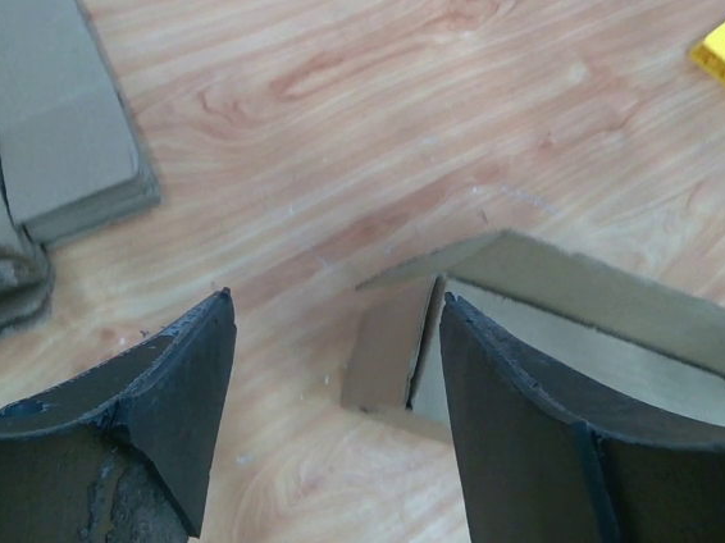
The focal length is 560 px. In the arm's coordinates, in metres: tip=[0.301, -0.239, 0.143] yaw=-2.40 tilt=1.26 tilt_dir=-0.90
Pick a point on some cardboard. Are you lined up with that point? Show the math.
Cardboard: pixel (643, 337)
Where the gripper would land if lowered vertically: (280, 368)
Error right in the picture ~ 0.123 m
Error up in the picture ~ 0.003 m
Picture right, in the arm's axes = (cos(yaw), sin(yaw)) = (cos(-2.40), sin(-2.40)) = (-0.737, -0.675)
Picture up, in the arm's axes = (-sin(yaw), cos(yaw)) = (0.675, -0.737)
Move = error right * picture right + error up * picture up = 0.123 * (-0.737, -0.675) + 0.003 * (0.675, -0.737) = (-0.089, -0.085) m
New position = tip + move = (0.301, -0.239) + (-0.089, -0.085) = (0.212, -0.324) m
Distance to move = sqrt((-0.089)**2 + (-0.085)**2) = 0.123 m
Lined up (within 0.02 m)? 0.123 >= 0.02, so no
